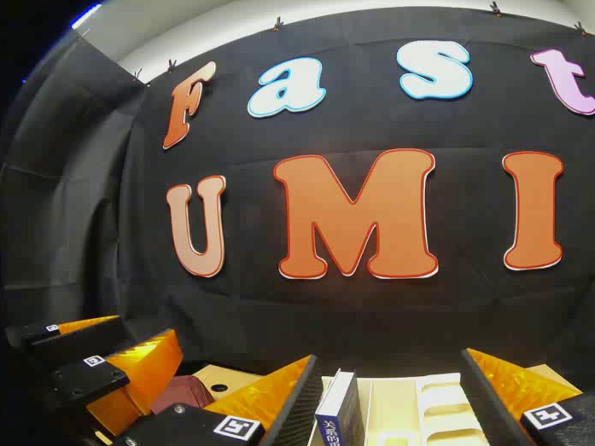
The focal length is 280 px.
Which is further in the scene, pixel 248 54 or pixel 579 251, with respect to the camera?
pixel 248 54

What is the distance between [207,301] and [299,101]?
0.651 meters

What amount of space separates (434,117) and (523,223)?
31.4 centimetres

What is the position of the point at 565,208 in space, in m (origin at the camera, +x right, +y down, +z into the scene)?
(0.545, -0.047, 0.367)

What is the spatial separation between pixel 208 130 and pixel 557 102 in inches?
36.24

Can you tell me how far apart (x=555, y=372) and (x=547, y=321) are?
0.739ft

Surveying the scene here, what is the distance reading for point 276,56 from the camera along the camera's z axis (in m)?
0.669

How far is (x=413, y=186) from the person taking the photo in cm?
48.2

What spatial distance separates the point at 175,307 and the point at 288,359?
1.363 ft

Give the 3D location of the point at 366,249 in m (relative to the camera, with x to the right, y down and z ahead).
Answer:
(0.136, 0.060, 0.530)

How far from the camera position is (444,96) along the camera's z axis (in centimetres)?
47.7

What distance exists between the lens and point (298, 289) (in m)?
0.613

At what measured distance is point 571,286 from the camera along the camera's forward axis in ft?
1.187

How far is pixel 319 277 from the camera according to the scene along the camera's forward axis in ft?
1.913

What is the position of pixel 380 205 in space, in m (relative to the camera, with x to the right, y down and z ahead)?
(0.158, -0.038, 0.509)

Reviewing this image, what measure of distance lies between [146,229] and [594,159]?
130.7cm

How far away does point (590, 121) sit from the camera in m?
0.327

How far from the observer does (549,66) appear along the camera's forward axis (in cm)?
36.4

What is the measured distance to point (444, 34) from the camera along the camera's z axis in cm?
47.7

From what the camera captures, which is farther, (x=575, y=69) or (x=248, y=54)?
(x=248, y=54)
